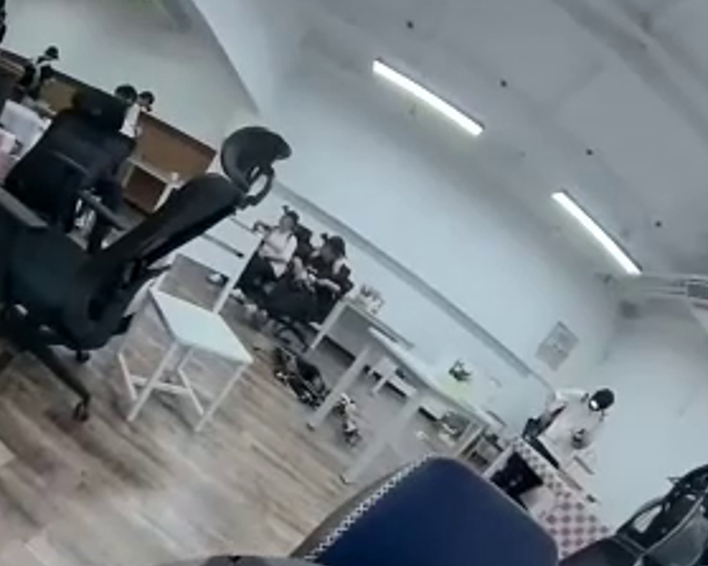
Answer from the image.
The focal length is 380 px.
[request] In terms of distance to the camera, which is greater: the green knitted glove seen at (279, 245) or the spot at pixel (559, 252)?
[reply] no green knitted glove in this image
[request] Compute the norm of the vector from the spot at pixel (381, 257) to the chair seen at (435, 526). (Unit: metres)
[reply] 4.94m
